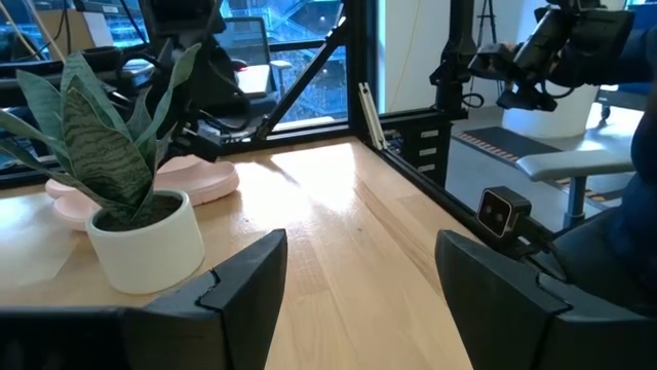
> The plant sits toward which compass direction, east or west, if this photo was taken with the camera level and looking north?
west
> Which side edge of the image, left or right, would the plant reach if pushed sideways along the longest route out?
right
